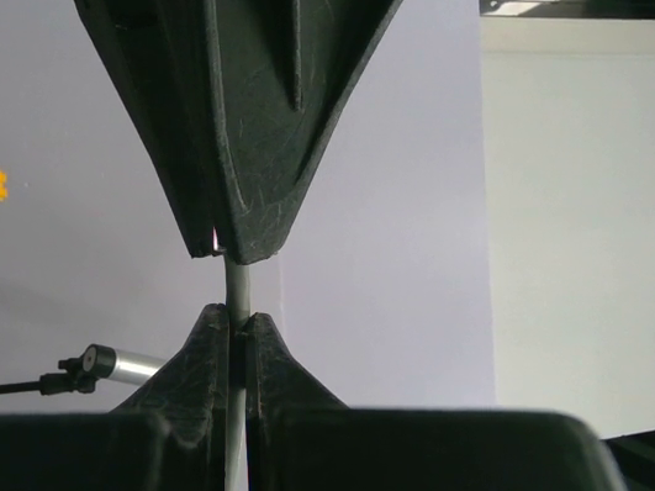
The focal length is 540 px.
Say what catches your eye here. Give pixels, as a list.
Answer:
- grey cable [237, 284]

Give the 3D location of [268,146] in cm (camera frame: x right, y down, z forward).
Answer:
(-1.3, -2.2, 11.8)

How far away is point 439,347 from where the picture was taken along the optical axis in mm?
888

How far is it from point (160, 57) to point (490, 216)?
3.037 ft

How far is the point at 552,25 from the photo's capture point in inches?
39.99

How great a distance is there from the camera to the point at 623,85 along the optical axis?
1084mm

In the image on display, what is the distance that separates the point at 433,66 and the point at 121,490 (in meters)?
0.90

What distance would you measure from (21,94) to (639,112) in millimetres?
1085

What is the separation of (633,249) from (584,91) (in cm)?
31.9

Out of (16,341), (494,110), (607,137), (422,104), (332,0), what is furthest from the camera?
(607,137)

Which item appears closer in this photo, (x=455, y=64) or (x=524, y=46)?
(x=455, y=64)

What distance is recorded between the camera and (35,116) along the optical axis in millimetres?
670

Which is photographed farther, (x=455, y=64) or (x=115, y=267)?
(x=455, y=64)

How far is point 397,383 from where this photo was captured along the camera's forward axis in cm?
86.7

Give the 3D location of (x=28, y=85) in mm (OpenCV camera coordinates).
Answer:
(-399, -215, 666)

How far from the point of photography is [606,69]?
3.499 ft

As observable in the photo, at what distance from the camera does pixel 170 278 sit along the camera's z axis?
74.2 centimetres

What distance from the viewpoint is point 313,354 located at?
2.685 ft
